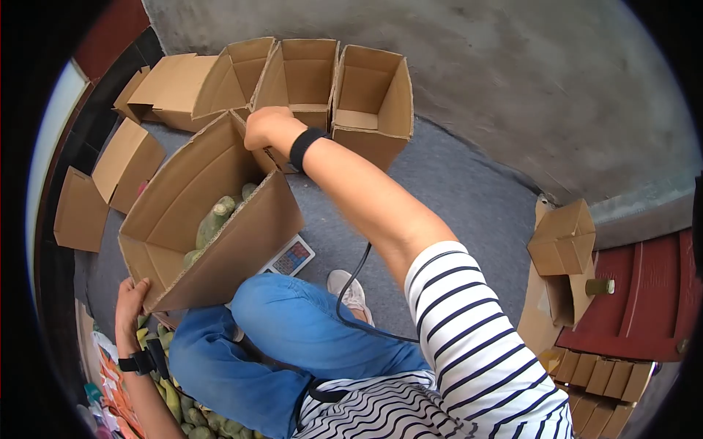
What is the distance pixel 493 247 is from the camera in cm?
82.9

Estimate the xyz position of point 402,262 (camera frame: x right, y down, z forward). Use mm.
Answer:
(33, 32, 211)

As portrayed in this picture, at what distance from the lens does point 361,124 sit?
0.828 meters

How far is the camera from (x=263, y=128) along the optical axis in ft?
0.805

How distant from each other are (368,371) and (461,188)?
76.2cm

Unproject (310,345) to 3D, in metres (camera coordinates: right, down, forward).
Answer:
(-0.089, 0.181, 0.307)

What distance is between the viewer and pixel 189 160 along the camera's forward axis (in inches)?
12.87

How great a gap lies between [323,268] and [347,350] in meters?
0.398

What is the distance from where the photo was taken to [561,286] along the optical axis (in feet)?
2.511

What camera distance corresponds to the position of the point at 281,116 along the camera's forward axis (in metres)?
0.252

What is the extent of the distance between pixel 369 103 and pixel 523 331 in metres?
1.219

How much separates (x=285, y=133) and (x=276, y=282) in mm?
224

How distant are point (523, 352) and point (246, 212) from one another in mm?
359

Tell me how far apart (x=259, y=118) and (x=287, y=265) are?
47.8cm

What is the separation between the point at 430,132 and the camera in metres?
0.876

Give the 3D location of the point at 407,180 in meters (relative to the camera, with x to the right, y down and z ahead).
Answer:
(0.146, -0.177, 0.819)

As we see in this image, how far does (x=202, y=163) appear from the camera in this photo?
0.364 meters

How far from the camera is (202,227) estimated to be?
0.451 m
